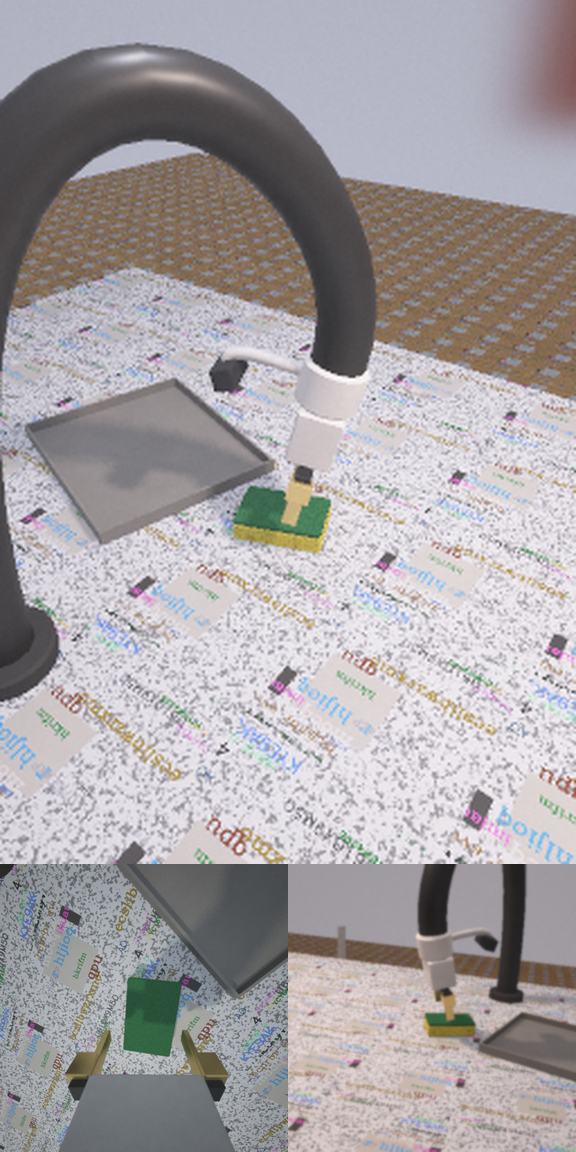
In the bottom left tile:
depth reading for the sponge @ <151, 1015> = 153 millimeters
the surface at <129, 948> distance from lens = 164 millimeters
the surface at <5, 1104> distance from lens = 264 millimeters
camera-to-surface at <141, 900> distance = 150 millimeters
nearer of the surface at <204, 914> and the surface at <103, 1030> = The surface at <204, 914>
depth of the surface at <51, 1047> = 215 millimeters
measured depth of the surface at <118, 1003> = 183 millimeters
